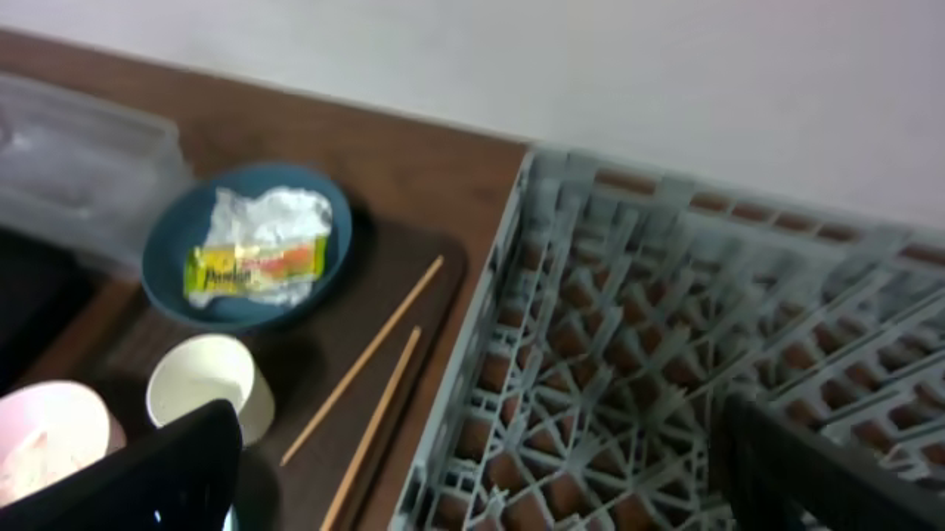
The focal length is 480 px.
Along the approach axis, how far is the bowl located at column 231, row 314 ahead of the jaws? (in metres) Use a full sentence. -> Moving straight along its axis, the tool tip reaches the level of the bowl located at column 231, row 314 after 0.332 metres.
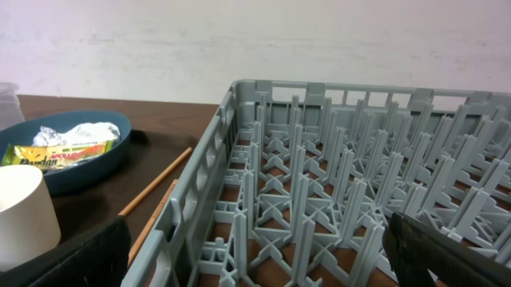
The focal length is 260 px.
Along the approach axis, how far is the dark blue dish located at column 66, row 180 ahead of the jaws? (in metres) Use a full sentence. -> Moving straight along its axis, the tool tip reaches the level of the dark blue dish located at column 66, row 180 after 0.200 metres.
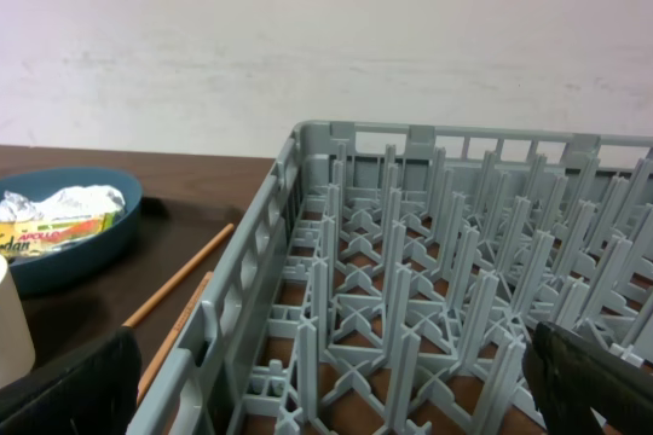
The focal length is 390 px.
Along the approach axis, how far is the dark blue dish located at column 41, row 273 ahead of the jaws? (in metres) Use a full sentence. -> Moving straight along its axis, the tool tip reaches the level of the dark blue dish located at column 41, row 273 after 0.199 metres.
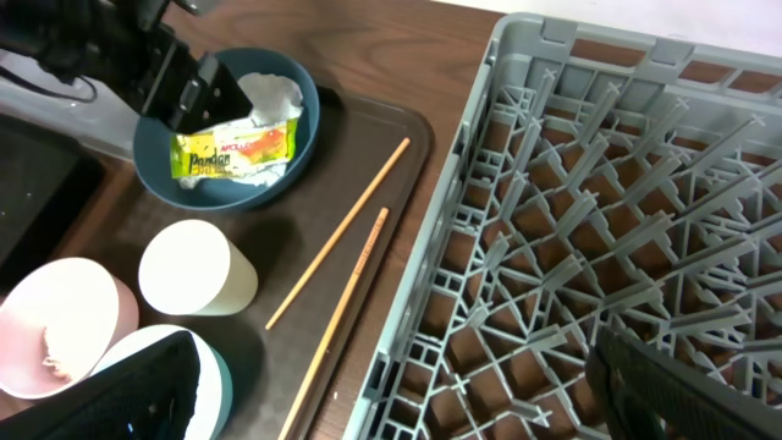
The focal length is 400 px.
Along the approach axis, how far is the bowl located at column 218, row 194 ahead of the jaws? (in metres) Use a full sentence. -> Moving straight along its axis, the tool tip reaches the level of the bowl located at column 218, row 194 after 0.327 metres.
